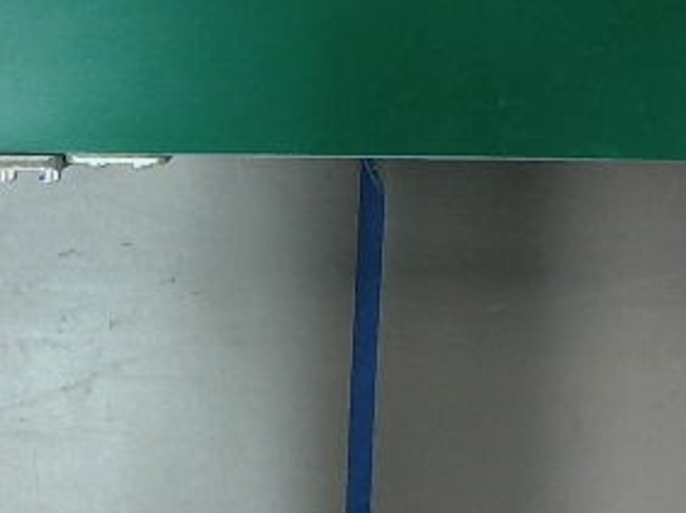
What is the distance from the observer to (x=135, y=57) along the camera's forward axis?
0.361 m

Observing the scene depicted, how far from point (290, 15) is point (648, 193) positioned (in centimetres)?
17.3

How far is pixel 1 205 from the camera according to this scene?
0.437 meters

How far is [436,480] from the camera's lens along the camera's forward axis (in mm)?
471

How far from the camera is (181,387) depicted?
0.457m

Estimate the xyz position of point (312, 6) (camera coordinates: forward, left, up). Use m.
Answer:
(0.362, 0.010, 0.081)

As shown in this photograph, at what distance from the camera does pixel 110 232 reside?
442 mm

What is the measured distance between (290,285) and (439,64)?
0.124 meters

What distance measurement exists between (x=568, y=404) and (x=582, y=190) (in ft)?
0.288

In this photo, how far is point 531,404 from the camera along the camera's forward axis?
0.467m

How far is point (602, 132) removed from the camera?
0.374m

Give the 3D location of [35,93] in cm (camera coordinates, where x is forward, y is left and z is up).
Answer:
(36.1, 10.0, 5.3)

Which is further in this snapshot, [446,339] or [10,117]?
[446,339]

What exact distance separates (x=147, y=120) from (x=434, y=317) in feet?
0.503

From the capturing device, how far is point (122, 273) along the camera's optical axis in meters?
0.446

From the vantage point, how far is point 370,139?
1.213 ft

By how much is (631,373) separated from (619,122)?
0.132 metres

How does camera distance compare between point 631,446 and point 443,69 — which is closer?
point 443,69

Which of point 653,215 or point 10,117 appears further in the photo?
point 653,215

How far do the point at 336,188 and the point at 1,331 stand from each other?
14.6 cm

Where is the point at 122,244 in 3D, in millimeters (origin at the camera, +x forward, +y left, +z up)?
(444, 87, 5)
